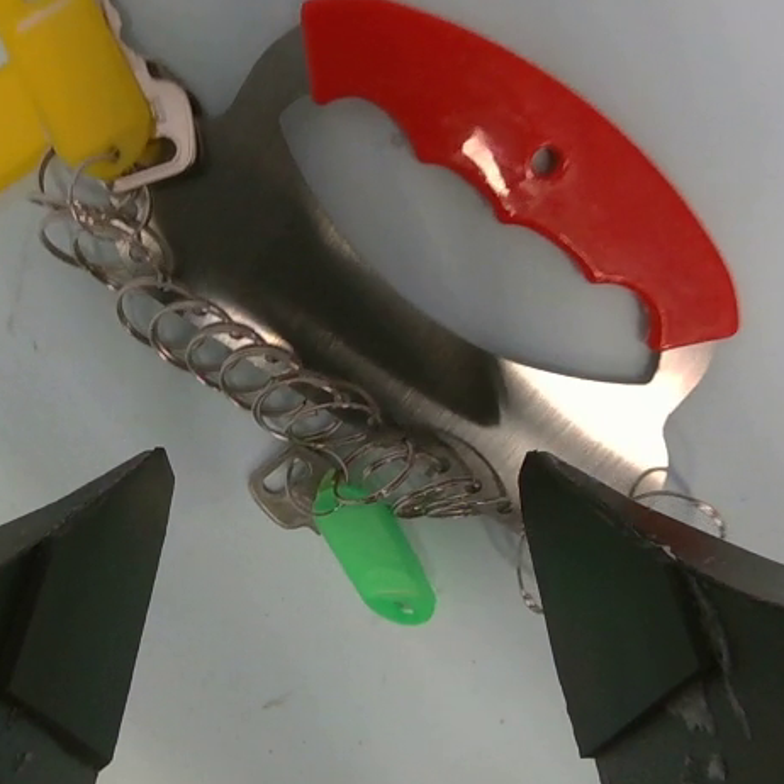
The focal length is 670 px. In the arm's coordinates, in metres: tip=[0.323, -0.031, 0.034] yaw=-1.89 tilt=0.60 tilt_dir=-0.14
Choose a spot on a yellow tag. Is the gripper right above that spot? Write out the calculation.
Yellow tag: at (50, 22)
Where the gripper would land: (356, 432)
Error right in the image ≈ -0.064 m
Error up in the image ≈ 0.094 m
Image right, in the arm's axes = (cos(yaw), sin(yaw)) = (cos(-1.89), sin(-1.89)) = (-0.314, -0.949)
Image up, in the arm's axes = (-sin(yaw), cos(yaw)) = (0.949, -0.314)
Move = error right · image right + error up · image up = -0.064 · (-0.314, -0.949) + 0.094 · (0.949, -0.314) = (0.109, 0.031) m
Goal = tip + move = (0.323, -0.031) + (0.109, 0.031) = (0.432, 0.000) m
Length of the move = √(0.109² + 0.031²) = 0.113 m
Lined up (within 0.02 m)? 0.113 ≥ 0.02, so no
